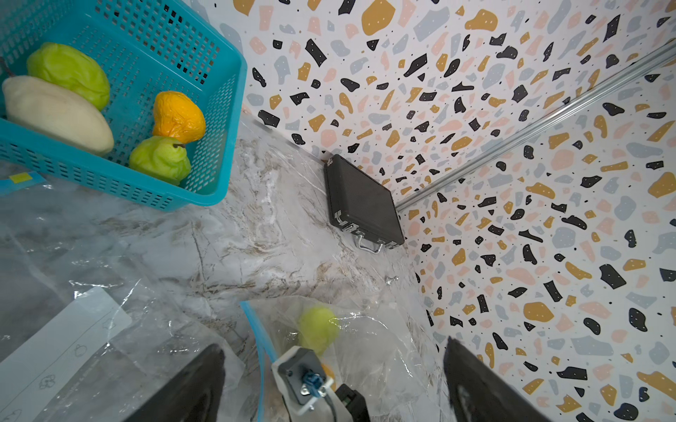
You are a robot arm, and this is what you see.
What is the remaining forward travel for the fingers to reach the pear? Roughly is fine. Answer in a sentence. The pear lies ahead of the gripper tips, along the gripper axis, by 9 in.
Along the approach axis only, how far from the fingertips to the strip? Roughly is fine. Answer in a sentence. The fingertips would draw even with the strip after a forward move of 7 in.
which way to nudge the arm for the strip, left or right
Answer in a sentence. Measured against the claw, the strip lies left.
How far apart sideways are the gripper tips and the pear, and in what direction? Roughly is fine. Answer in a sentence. The sideways correction needed to align the end effector with the pear is 1 in left.
